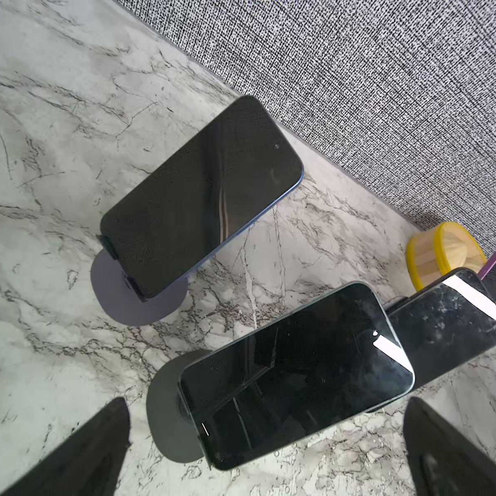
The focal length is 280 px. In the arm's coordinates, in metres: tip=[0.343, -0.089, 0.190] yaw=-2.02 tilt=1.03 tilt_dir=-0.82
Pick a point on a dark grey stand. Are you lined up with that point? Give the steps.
Dark grey stand: pixel (136, 312)
Where the gripper would land if lowered vertically: (153, 403)
Error right in the image ≈ -0.026 m
Error up in the image ≈ 0.068 m
Image right, in the arm's axes = (cos(yaw), sin(yaw)) = (cos(-2.02), sin(-2.02)) = (-0.434, -0.901)
Image up, in the arm's axes = (-sin(yaw), cos(yaw)) = (0.901, -0.434)
Move = error right * image right + error up * image up = -0.026 * (-0.434, -0.901) + 0.068 * (0.901, -0.434) = (0.073, -0.006) m
Goal = tip + move = (0.343, -0.089) + (0.073, -0.006) = (0.416, -0.095) m
Distance to move = sqrt(0.073^2 + (-0.006)^2) = 0.073 m
Lined up (within 0.02 m)? 0.073 >= 0.02, so no
